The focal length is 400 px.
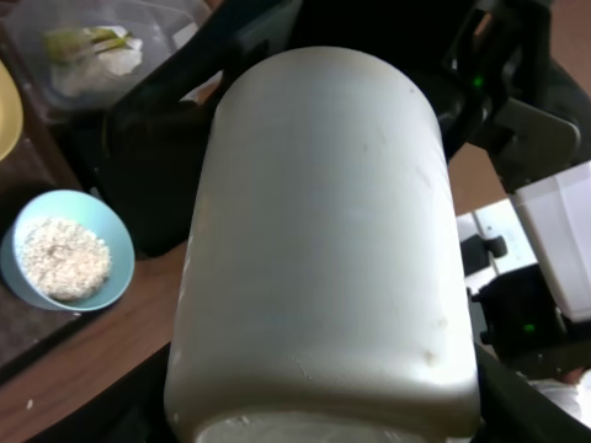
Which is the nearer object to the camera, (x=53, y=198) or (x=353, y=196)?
(x=353, y=196)

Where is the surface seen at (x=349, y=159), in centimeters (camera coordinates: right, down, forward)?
(1.1, -1.2, 7.9)

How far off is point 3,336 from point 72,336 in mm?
60

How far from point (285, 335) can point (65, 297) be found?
1.358 ft

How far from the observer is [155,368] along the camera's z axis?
81 millimetres

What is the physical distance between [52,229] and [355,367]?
431 mm

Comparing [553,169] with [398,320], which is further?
[553,169]

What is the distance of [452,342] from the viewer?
0.07m

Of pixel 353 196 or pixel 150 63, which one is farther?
pixel 150 63

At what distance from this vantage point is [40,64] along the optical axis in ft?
1.50

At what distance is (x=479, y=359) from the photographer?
7.7 cm

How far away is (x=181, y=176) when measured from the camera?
2.039 ft

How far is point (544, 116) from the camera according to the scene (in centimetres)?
18.6

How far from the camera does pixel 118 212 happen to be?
49.6cm

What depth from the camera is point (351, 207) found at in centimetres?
7.4

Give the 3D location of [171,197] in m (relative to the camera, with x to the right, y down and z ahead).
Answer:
(-0.179, -0.035, 0.588)

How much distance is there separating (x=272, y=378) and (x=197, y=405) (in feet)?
0.05
